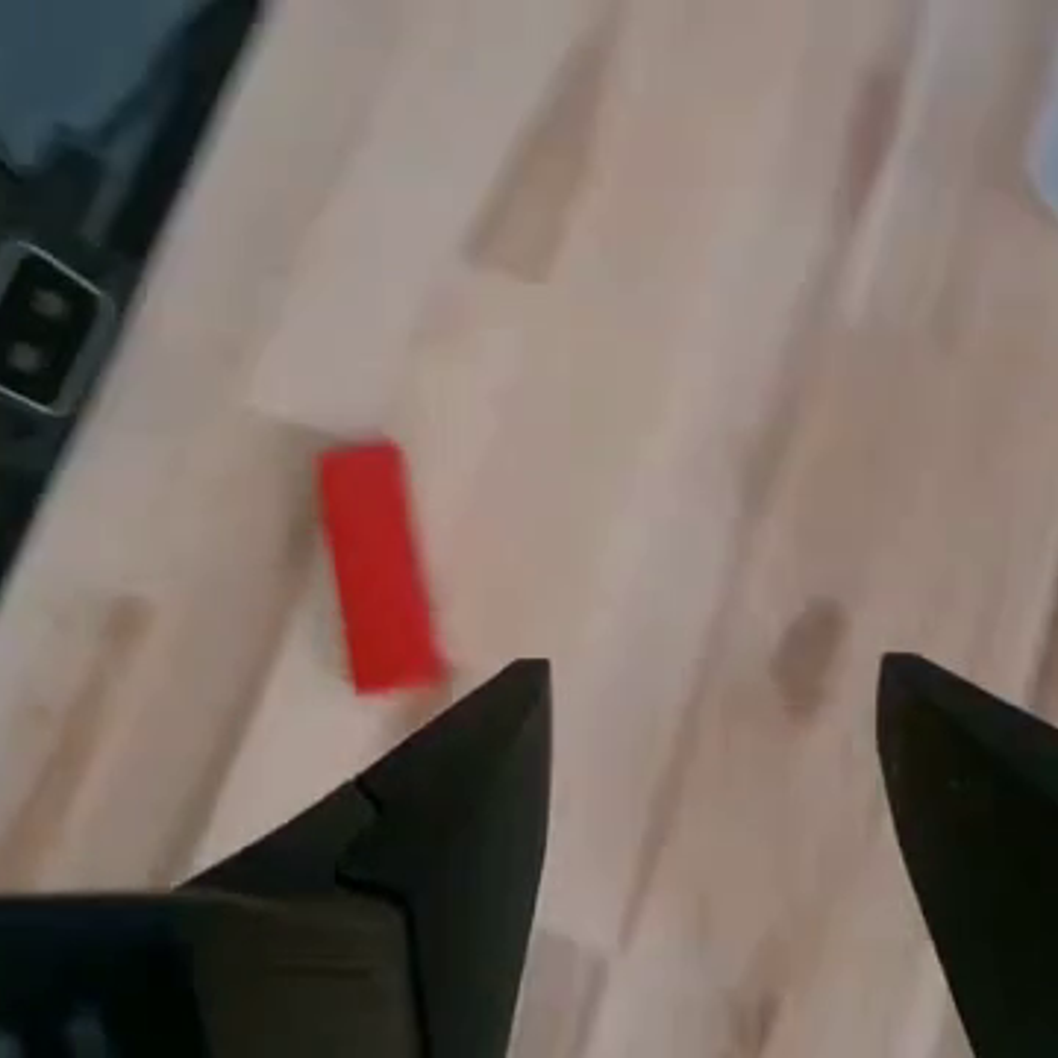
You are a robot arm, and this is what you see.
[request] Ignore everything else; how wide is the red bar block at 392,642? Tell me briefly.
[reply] Around 2.5cm across.
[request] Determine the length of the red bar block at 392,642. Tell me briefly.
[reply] About 7.5cm.
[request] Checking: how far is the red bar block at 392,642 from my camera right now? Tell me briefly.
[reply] Roughly 28.6cm from the viewpoint.
